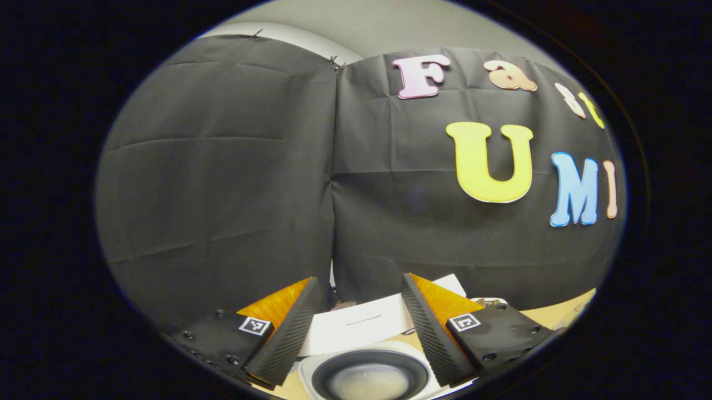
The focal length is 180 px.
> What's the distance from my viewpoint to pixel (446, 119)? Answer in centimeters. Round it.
54
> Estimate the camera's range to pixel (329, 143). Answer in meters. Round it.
0.81
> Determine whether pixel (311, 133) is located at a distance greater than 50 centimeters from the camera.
yep
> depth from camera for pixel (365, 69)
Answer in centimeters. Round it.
72
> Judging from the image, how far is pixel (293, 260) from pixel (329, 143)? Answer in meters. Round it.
0.64
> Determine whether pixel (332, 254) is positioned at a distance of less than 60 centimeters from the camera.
nope
